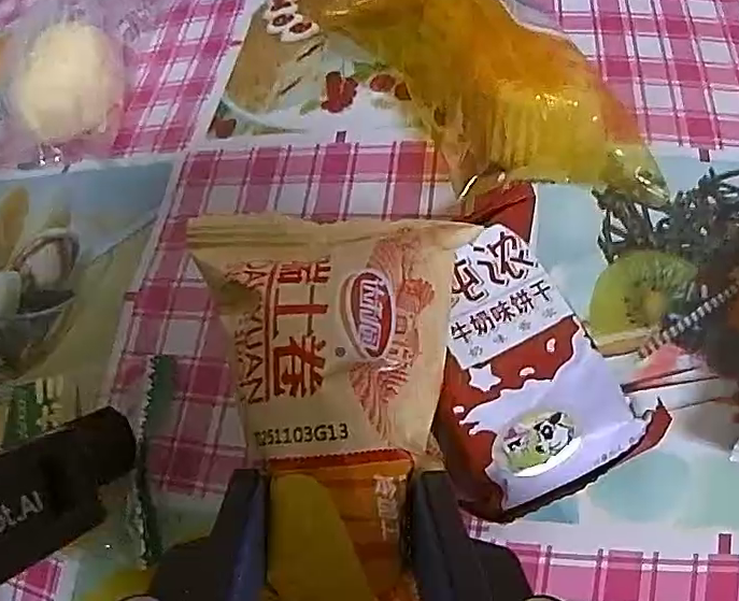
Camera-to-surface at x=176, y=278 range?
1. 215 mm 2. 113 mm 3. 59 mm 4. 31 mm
1.
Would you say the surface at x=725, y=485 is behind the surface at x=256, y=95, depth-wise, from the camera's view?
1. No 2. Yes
1.
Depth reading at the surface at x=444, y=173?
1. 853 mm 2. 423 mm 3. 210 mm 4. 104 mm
3.
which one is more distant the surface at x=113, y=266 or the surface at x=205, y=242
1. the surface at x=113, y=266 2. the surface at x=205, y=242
1.
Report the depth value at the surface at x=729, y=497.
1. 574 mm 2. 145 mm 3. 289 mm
2.
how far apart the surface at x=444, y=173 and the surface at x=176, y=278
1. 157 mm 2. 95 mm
2.
